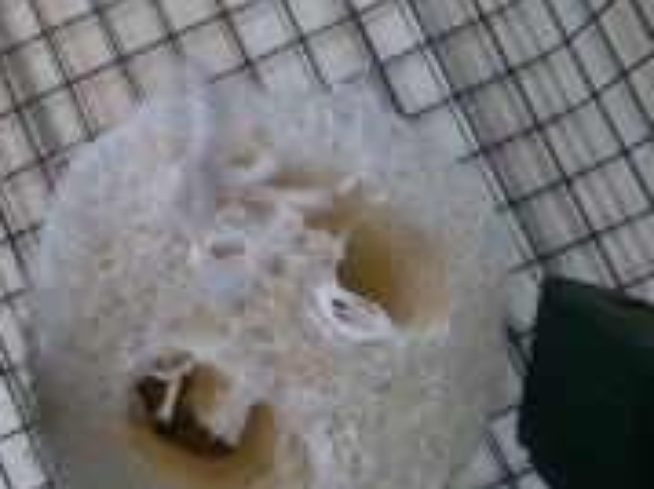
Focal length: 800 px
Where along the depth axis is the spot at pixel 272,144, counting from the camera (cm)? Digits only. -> 9.0
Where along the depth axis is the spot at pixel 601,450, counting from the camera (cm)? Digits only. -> 8.9
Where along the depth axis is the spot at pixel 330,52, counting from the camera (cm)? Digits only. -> 18.4
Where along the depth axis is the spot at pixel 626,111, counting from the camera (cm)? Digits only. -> 19.0
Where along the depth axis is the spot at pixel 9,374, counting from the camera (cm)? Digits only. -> 16.7
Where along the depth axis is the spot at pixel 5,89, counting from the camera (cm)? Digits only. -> 17.3
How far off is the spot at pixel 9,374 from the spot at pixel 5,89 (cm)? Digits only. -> 6.5
